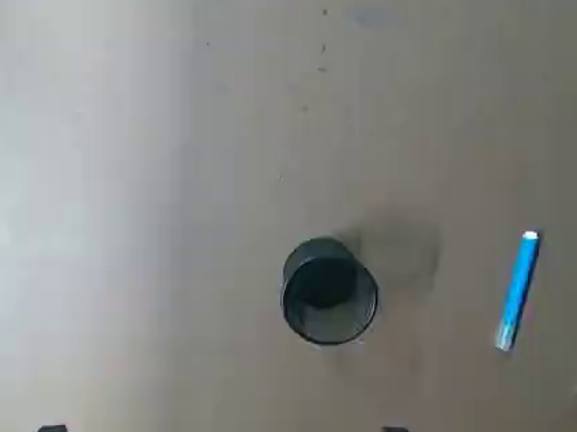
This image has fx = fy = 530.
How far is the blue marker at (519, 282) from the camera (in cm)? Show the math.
True size ≈ 13.8 cm
Opposite edges: (501, 349), (533, 231)
Size in pixels = √((533 - 501)² + (349 - 231)²) = 122 px
Depth = focal length · true size / size in pixels = 530 · 13.8 / 122 = 60.0 cm
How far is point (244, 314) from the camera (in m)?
0.60
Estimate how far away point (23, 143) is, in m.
0.57
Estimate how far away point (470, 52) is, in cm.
53.6
